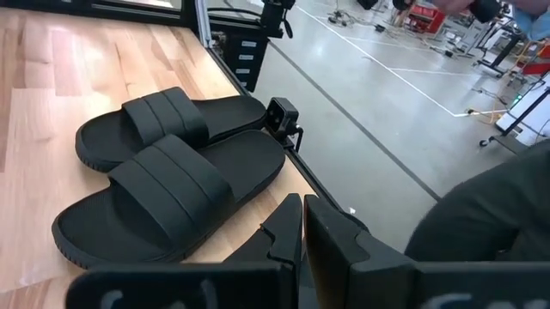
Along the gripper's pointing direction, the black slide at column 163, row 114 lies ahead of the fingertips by 22.0 centimeters.
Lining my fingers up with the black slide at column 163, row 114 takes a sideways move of 14.2 centimeters left.
